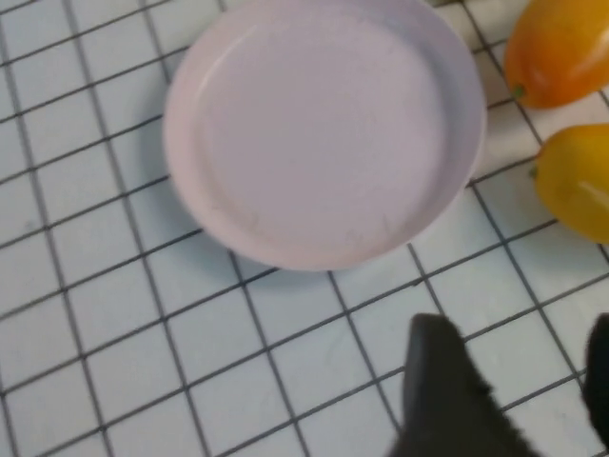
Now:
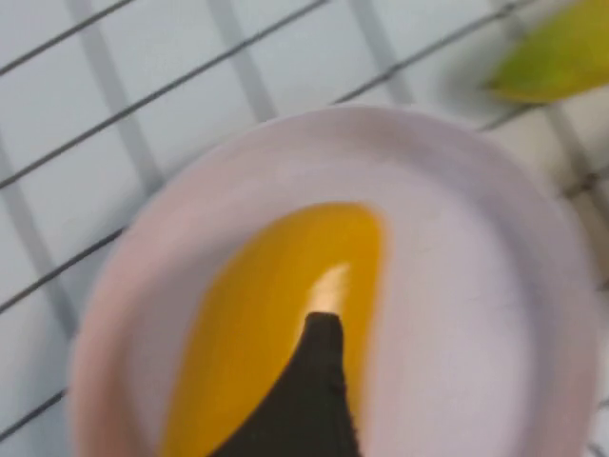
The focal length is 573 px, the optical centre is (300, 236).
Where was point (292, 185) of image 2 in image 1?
[302, 31]
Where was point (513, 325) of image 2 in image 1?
[428, 124]
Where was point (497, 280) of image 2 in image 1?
[421, 97]
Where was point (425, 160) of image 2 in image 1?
[386, 23]
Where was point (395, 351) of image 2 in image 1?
[350, 133]
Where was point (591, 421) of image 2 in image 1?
[466, 173]
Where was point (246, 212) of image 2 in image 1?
[271, 44]
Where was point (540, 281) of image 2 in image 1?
[449, 99]
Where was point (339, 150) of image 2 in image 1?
[333, 13]
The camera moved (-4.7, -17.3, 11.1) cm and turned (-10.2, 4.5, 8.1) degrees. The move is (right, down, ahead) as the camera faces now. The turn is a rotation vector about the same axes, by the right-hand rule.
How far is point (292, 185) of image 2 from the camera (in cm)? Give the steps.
Same point in image 1: (302, 31)
Lens distortion: small
With the camera's turn undone = (302, 31) rotated by (10.2, -4.5, -8.1) degrees = (216, -89)
Disparity in y = -89 - 185 = -274 px
Pixels from centre = -89 - 236 = -325 px
Depth = (focal length × move down - pixels from centre × move ahead) / disparity = (573 × (-17.3) - (-325) × 11.1) / (-274) = (-9912.9 - (-3607.5)) / (-274) = -6305.4 / (-274) = 23.0 cm
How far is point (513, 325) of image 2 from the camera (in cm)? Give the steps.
Same point in image 1: (428, 124)
Lens distortion: small
With the camera's turn undone = (428, 124) rotated by (10.2, -4.5, -8.1) degrees = (362, 1)
Disparity in y = 1 - 325 = -324 px
Pixels from centre = 1 - 236 = -235 px
Depth = (focal length × move down - pixels from centre × move ahead) / disparity = (573 × (-17.3) - (-235) × 11.1) / (-324) = (-9912.9 - (-2608.5)) / (-324) = -7304.4 / (-324) = 22.5 cm
